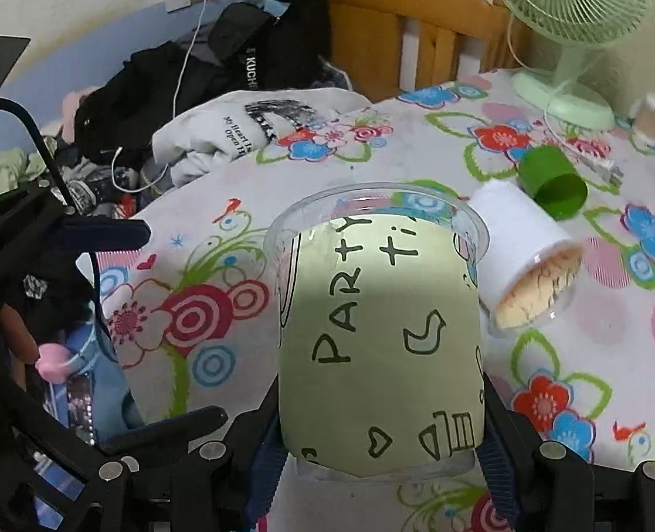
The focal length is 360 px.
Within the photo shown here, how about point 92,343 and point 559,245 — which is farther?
point 92,343

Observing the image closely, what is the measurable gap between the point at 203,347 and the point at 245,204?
0.425ft

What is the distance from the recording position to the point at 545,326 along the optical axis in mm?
205

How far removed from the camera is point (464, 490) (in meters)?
0.151

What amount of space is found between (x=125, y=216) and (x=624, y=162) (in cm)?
93.3

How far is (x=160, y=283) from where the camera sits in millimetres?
250

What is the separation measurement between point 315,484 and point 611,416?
0.185 metres

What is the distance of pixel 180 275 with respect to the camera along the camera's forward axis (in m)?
0.253

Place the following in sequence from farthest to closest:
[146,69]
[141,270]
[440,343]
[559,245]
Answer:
[146,69] > [141,270] > [559,245] > [440,343]

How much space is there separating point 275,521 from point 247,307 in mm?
133

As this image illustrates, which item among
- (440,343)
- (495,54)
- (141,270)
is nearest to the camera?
(440,343)

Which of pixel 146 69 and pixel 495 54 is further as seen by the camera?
pixel 146 69

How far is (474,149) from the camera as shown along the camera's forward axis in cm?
33.3

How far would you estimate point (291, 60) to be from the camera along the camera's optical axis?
2.685ft

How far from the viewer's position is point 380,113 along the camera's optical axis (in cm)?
38.0

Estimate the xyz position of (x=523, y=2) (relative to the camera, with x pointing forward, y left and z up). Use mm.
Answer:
(304, -220, 331)

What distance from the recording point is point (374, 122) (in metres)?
0.368

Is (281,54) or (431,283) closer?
(431,283)

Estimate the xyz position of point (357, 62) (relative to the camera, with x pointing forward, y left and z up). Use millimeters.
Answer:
(856, -63, 546)

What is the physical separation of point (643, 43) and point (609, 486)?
2.085 ft

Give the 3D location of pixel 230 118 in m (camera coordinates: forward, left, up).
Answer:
(0.506, 0.153, 0.223)

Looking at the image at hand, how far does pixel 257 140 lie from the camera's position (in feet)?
1.642

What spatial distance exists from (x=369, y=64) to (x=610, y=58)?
0.595 meters
